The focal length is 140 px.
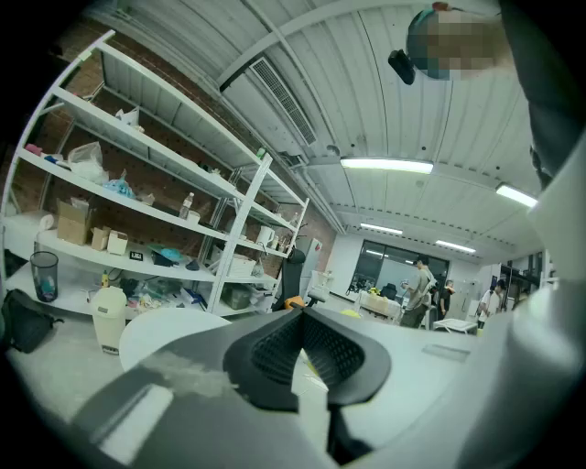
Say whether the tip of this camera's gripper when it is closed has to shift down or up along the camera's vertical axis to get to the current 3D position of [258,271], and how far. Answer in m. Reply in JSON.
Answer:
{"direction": "down", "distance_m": 0.391}

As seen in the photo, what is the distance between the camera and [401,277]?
4.251m

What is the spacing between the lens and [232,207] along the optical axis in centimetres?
175.0

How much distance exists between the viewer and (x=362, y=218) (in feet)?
13.411

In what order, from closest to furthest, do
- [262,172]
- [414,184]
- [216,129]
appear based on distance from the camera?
[216,129], [262,172], [414,184]

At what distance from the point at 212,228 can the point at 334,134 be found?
1.906 m

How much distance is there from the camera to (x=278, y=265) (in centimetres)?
288.0

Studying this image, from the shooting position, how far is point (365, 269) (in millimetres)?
4830

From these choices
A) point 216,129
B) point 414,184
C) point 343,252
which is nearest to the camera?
point 216,129

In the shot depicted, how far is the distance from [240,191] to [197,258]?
1.052 meters

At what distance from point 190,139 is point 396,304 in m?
3.690

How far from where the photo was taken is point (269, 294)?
175.4 cm

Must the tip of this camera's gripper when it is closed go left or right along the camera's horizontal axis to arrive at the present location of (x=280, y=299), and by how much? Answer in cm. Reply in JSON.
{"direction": "left", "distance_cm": 18.6}

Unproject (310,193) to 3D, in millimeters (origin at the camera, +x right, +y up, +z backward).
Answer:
(285, 952, -2912)

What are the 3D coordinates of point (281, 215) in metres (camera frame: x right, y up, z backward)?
(-0.317, 0.427, -2.671)

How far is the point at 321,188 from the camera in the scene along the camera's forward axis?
3290 millimetres

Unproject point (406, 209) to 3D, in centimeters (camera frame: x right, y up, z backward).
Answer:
(256.1, 66.8, -274.5)

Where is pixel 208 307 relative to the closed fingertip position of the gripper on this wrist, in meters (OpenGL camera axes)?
(-0.876, -0.626, -1.008)

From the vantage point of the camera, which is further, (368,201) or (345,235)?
(345,235)

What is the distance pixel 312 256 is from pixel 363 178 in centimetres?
185.7

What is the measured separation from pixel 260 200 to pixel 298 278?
134.9 centimetres

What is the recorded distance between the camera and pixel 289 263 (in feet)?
5.005

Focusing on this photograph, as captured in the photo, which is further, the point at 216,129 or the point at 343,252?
the point at 343,252

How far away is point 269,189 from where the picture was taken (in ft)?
6.377

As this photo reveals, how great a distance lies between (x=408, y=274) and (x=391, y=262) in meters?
0.794

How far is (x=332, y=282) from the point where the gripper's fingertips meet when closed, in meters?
5.228
